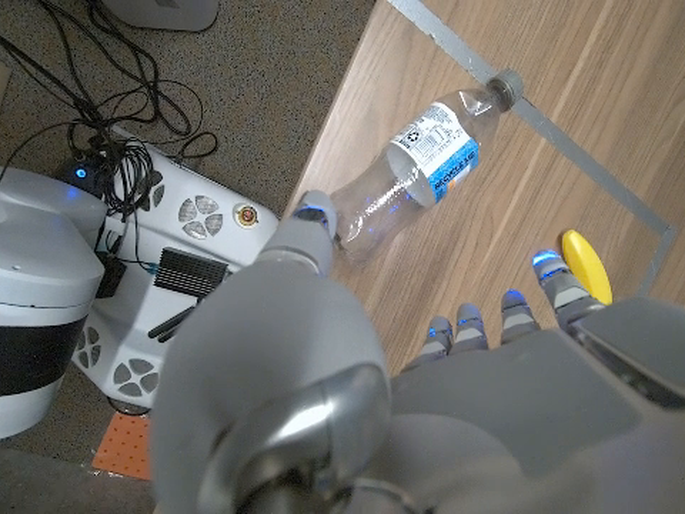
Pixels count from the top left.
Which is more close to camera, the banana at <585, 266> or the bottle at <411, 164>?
The bottle is the nearer one.

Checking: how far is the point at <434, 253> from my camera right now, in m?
Estimated at 0.337 m.

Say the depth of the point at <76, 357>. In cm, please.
That's 87.6 cm.

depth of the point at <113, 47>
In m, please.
That's 1.026 m.

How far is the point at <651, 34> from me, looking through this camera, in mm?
I'd say 345 mm.

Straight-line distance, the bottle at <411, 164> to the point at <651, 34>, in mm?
Estimated: 360 mm.

